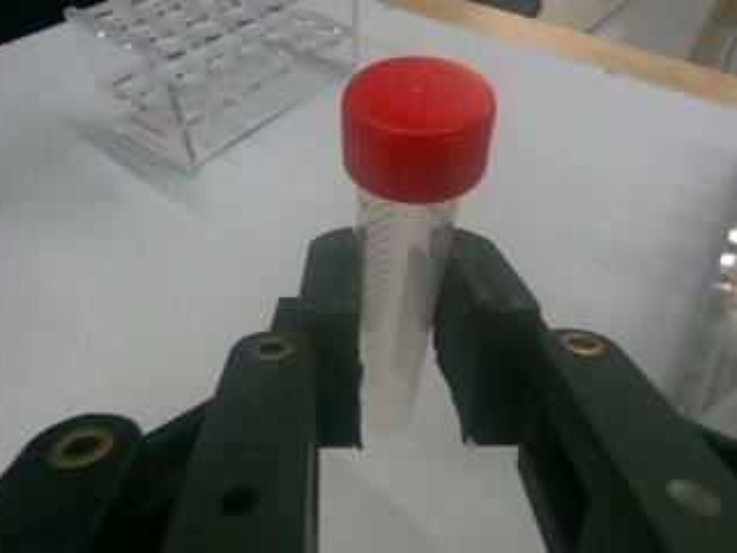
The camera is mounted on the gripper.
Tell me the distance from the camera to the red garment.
Not in the image

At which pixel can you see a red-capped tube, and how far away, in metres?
(404, 231), 0.071 metres

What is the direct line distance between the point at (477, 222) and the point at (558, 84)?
Approx. 0.163 metres

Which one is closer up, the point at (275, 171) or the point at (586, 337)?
The point at (586, 337)

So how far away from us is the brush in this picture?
Not in this picture

